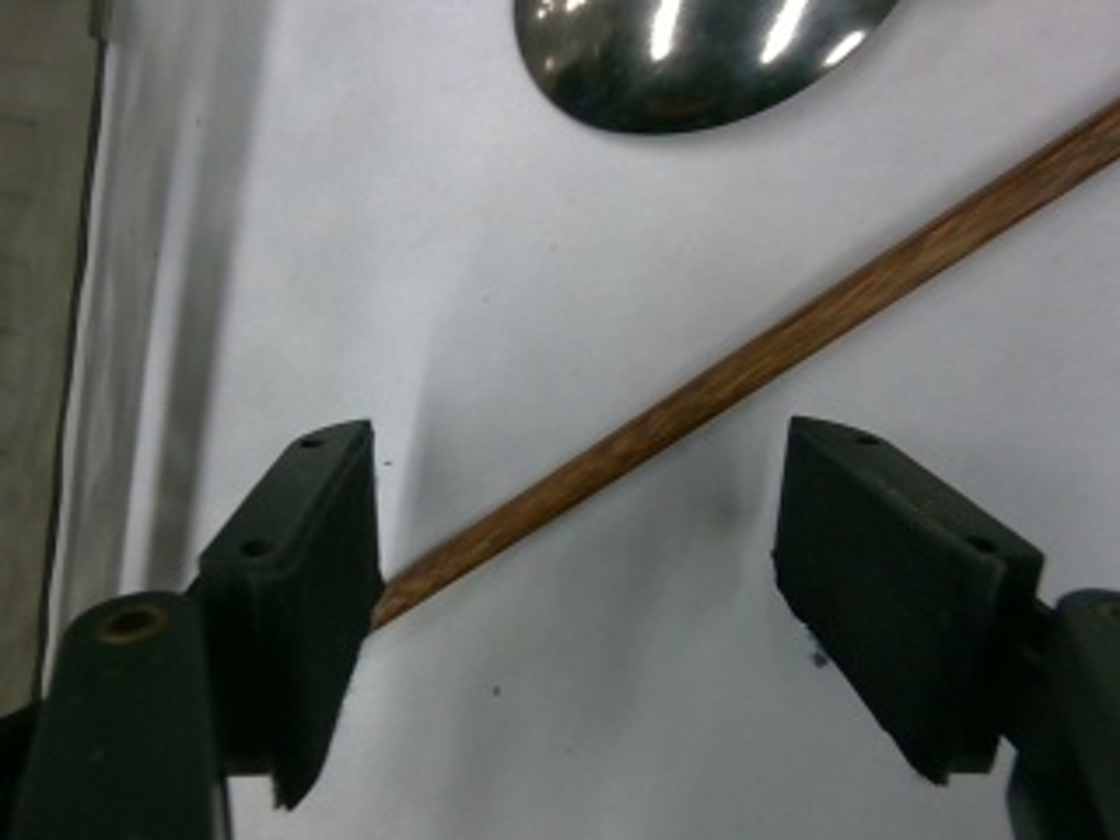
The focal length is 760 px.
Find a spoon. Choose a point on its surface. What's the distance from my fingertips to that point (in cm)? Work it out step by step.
Where the fingertips would meet: pixel (582, 470), depth ≈ 11.4 cm
Spoon: pixel (649, 64), depth ≈ 10.6 cm
Forward = object depth - fingertip depth = 10.6 - 11.4 = -0.8 cm
Right of the fingertips ≈ 0.9 cm
Down from the fingertips ≈ -5.8 cm
Straight-line distance = √(forward² + right² + down²) = √((-0.8)² + 0.9² + (-5.8)²) = 5.9 cm
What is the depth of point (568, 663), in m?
0.124
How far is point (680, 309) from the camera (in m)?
0.113
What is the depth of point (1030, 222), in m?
0.105
